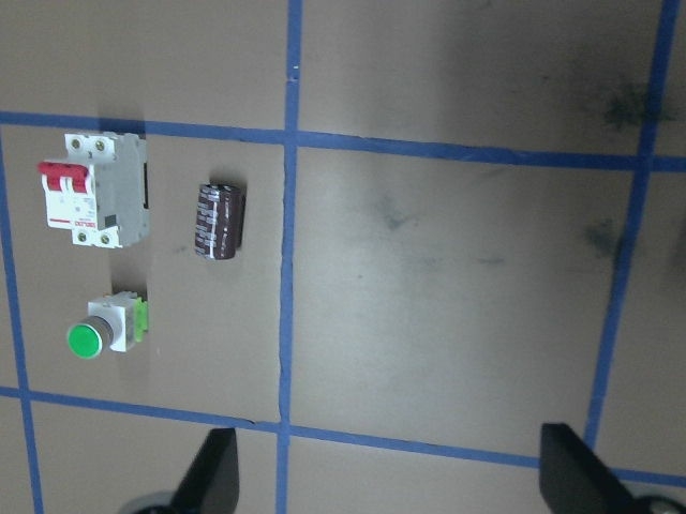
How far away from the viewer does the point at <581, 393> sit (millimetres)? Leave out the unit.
377
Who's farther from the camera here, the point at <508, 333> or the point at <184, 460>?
point at <184, 460>
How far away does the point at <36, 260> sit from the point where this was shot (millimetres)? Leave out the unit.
408
